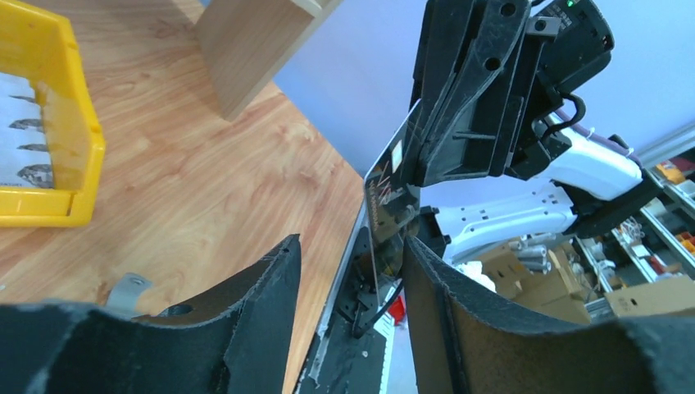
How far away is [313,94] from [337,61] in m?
0.085

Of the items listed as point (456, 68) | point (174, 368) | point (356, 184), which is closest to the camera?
point (174, 368)

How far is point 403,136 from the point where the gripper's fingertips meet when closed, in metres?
0.057

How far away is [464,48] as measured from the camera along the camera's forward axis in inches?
7.74

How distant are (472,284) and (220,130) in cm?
48.3

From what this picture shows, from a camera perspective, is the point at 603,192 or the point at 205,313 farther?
the point at 603,192

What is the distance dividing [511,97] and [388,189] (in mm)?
105

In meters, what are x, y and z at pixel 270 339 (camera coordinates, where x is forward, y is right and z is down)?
(0.093, -0.022, 0.036)

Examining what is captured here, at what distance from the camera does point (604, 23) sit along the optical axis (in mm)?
244

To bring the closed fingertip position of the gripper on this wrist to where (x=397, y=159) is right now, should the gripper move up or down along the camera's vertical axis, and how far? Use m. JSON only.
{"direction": "up", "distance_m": 0.037}

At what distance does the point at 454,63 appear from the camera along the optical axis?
0.632 feet

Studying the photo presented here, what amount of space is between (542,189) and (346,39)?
441 millimetres

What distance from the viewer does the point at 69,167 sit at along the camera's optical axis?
0.922ft

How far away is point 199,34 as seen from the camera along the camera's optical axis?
0.572m

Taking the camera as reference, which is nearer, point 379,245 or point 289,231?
point 379,245

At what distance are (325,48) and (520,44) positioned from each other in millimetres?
554

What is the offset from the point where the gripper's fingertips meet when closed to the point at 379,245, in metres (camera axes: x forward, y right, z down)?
(0.024, 0.014, 0.005)

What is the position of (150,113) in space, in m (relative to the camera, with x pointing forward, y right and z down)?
(0.424, -0.246, -0.105)

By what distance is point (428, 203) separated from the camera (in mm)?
827

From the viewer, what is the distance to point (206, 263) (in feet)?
1.229

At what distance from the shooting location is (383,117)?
0.741 metres

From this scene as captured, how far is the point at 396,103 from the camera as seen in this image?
72.1 cm

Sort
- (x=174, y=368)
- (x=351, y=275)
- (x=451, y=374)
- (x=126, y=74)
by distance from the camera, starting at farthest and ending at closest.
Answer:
(x=351, y=275) → (x=126, y=74) → (x=451, y=374) → (x=174, y=368)

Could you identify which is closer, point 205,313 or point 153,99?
point 205,313

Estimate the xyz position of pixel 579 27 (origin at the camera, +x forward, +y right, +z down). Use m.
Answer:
(0.248, 0.159, -0.122)

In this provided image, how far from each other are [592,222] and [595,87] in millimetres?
302

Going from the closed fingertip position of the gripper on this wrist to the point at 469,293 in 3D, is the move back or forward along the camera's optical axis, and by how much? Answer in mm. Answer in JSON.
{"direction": "back", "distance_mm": 62}
